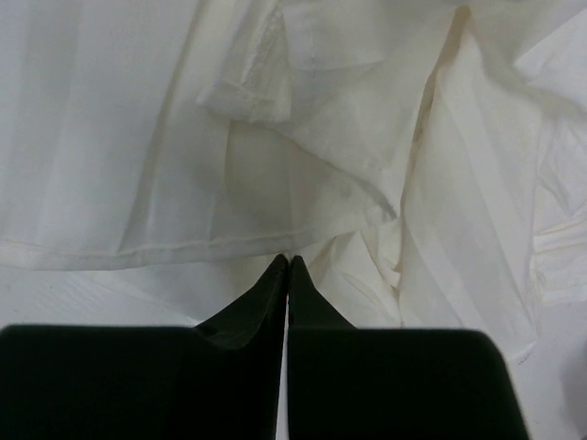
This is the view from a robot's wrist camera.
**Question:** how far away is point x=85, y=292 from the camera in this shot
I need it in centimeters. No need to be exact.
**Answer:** 18

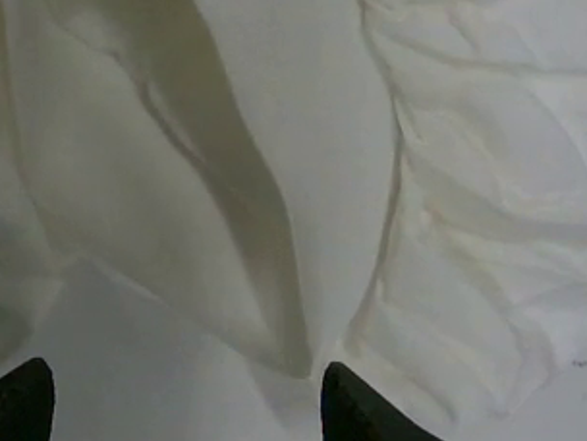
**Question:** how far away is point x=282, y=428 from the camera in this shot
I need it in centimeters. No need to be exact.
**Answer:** 23

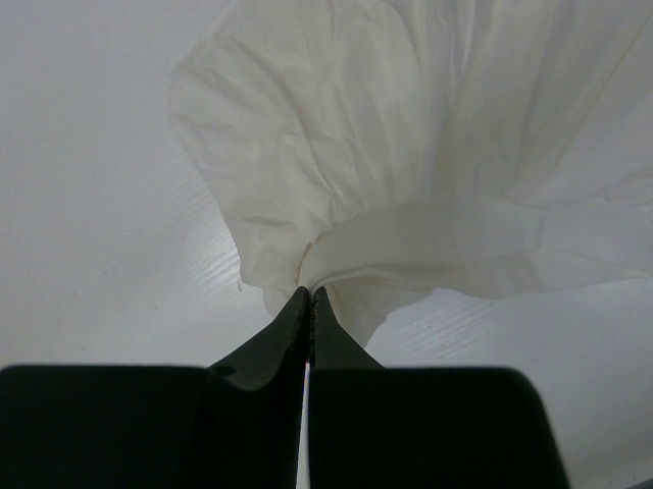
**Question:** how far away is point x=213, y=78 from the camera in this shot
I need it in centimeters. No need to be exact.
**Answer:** 26

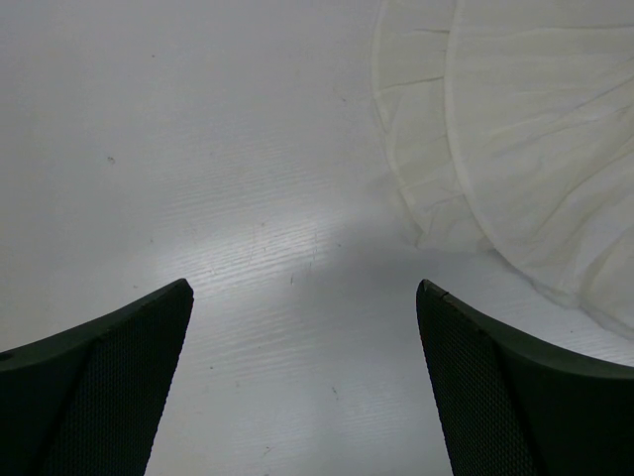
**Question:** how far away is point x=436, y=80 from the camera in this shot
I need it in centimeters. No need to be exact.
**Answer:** 33

